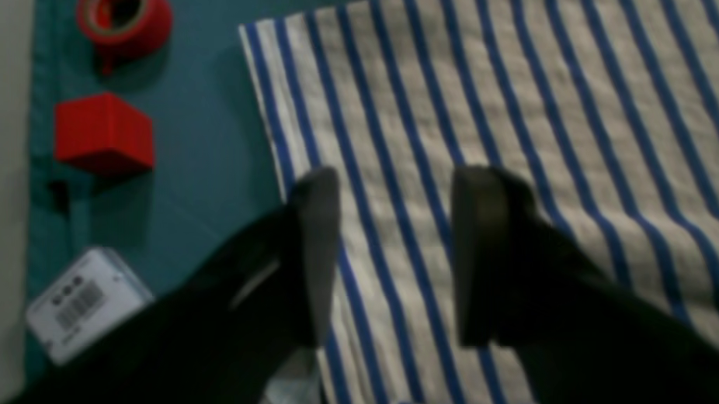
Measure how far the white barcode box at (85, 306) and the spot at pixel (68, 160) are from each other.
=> 7.3cm.
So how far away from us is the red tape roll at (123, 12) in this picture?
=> 28.1cm.
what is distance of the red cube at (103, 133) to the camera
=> 22.4cm.
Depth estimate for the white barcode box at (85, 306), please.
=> 21.5cm.
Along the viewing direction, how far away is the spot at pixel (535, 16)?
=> 21.8cm.
